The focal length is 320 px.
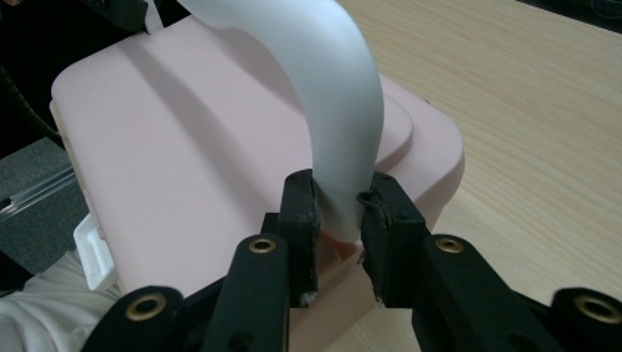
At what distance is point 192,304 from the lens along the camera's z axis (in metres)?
0.063

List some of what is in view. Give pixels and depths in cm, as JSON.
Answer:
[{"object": "lid", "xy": [184, 147], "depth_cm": 14.8}, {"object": "handle", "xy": [341, 110], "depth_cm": 7.7}]

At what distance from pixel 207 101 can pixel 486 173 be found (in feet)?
0.828

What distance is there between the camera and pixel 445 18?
44.1cm

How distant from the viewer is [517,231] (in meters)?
0.258

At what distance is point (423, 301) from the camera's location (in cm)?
7.3

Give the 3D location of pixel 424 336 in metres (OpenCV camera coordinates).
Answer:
(0.026, 0.036, 0.072)

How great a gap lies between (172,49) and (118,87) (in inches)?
1.60

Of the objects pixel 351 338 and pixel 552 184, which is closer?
pixel 351 338

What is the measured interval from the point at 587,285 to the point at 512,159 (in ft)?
0.386

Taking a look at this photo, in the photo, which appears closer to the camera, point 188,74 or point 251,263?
point 251,263

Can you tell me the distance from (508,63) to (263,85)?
34.0 centimetres

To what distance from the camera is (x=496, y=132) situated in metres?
0.318

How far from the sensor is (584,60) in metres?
0.361

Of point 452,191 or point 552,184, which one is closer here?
point 452,191

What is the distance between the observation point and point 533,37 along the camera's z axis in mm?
395

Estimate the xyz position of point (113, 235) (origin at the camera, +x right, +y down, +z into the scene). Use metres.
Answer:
(-0.068, 0.021, 0.110)

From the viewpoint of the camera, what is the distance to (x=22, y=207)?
1.171 m
